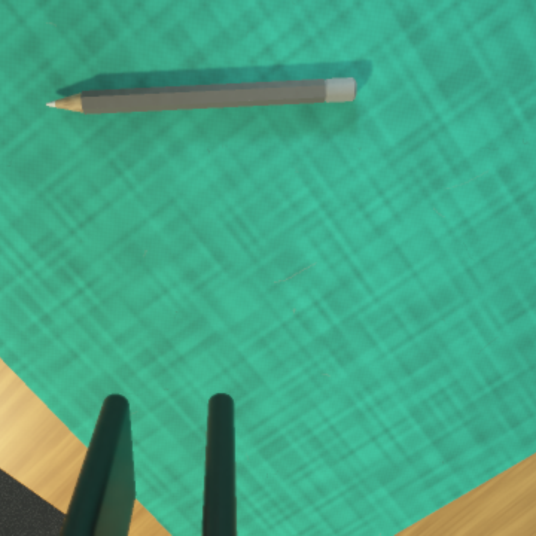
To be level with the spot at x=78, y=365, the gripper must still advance fifteen centimetres.
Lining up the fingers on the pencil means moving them zero centimetres to the right and four centimetres up.
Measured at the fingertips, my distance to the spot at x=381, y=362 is nineteen centimetres.
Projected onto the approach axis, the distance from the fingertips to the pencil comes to fifteen centimetres.
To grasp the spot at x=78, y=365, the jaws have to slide left.
